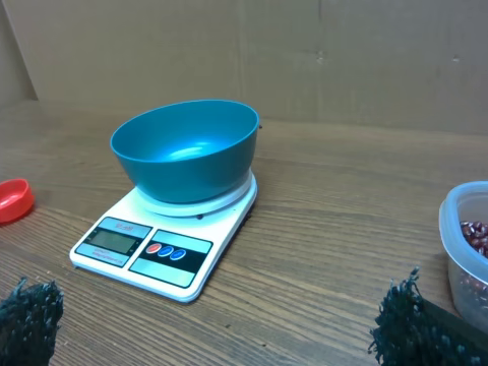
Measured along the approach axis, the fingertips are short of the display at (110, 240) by 22.0 cm.
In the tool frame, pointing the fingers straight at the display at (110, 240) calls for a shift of 12.2 cm left and 13.1 cm down.
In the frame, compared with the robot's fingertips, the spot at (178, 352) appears lower.
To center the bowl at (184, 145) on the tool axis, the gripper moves 5.7 cm left and 7.3 cm down.
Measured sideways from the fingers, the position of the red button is 7.0 cm left.
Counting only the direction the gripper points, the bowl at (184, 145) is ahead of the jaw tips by 36.0 cm.
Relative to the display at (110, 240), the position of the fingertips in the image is lower.
